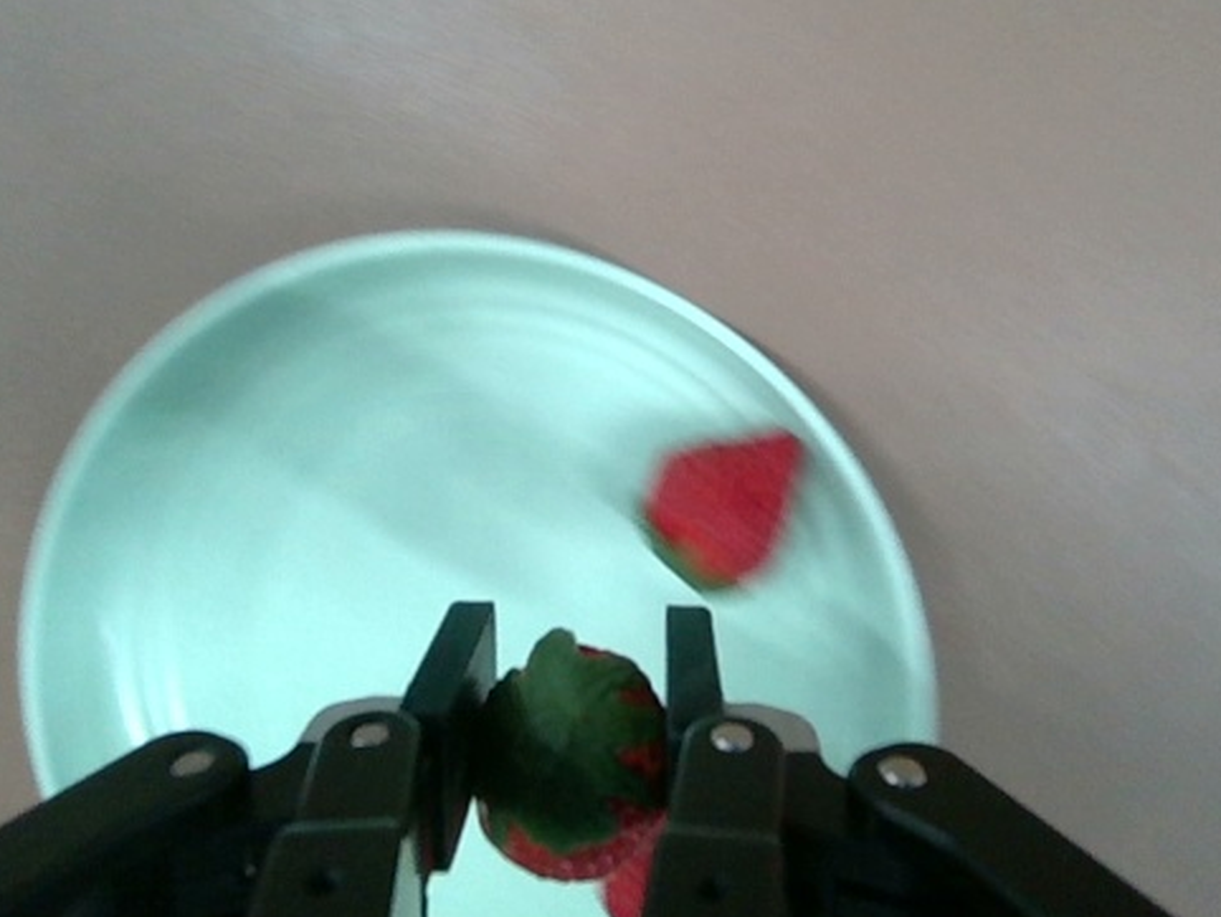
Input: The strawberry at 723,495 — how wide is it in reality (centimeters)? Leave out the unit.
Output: 2.9
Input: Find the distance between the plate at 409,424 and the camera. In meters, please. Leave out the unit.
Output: 0.228
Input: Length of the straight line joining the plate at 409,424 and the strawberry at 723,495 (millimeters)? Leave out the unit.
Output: 77
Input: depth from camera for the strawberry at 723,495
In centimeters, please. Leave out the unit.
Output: 20.1
